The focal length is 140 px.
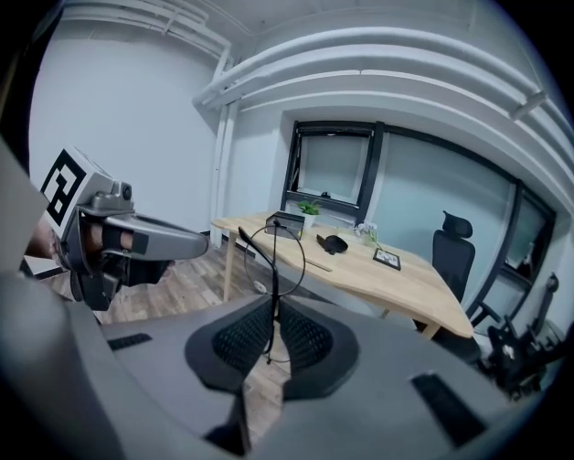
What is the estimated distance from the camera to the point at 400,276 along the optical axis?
1.713 feet

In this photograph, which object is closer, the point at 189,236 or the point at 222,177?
the point at 189,236

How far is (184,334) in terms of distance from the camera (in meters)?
0.045

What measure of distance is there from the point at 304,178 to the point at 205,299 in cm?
169.1

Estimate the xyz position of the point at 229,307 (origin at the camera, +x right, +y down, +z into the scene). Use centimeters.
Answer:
(-4.0, 5.5, 8.6)

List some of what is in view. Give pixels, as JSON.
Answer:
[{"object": "thin black wire-frame glasses", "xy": [274, 303]}]

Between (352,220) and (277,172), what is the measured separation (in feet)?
3.123

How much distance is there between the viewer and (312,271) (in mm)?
495

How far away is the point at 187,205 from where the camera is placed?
1734 mm

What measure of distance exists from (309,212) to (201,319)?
0.931m

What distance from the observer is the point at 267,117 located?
127.1cm

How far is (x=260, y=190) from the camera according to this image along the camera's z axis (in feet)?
4.948

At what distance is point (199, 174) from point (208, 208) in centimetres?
55.5

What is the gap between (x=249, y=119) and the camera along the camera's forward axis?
4.575ft

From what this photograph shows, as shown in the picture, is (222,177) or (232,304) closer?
(232,304)

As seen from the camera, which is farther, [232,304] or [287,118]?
[287,118]

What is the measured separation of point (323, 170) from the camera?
4.986 ft

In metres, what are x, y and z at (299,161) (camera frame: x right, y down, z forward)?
(0.155, -0.838, 1.585)
